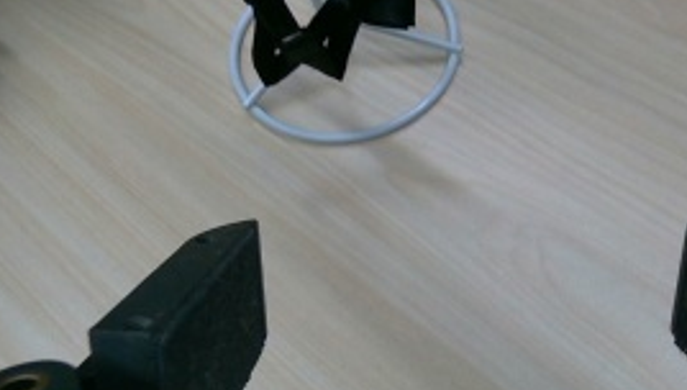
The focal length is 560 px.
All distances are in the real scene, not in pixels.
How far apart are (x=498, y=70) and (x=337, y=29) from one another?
11.2 cm

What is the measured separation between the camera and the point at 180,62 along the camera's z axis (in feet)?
1.162

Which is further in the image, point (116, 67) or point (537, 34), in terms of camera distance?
point (116, 67)

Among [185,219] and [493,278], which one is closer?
[493,278]

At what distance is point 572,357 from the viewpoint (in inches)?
9.32

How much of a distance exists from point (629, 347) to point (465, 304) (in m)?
0.077

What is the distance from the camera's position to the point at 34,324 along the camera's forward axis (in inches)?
11.52

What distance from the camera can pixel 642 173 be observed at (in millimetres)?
269

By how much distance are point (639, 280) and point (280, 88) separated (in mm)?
220

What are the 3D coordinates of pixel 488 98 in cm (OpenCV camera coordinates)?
(8.1, -5.4, 30.4)

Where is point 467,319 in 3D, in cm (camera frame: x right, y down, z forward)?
(5.8, 5.8, 25.3)

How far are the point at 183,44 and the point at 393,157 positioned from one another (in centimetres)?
15.6

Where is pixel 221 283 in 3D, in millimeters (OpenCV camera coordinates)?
(-17, 13, 82)

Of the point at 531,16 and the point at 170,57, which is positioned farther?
the point at 170,57

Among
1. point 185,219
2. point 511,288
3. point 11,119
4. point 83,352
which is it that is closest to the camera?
point 511,288

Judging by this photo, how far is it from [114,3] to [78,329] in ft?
0.707

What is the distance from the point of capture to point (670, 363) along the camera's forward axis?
0.747ft

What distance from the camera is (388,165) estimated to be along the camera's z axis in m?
0.296

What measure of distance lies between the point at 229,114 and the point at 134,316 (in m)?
0.270

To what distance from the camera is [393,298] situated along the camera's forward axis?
264mm

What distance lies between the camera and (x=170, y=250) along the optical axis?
29.6 cm

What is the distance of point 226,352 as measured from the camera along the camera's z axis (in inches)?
3.28

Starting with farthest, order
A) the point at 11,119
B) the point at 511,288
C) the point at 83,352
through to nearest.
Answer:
the point at 11,119
the point at 83,352
the point at 511,288
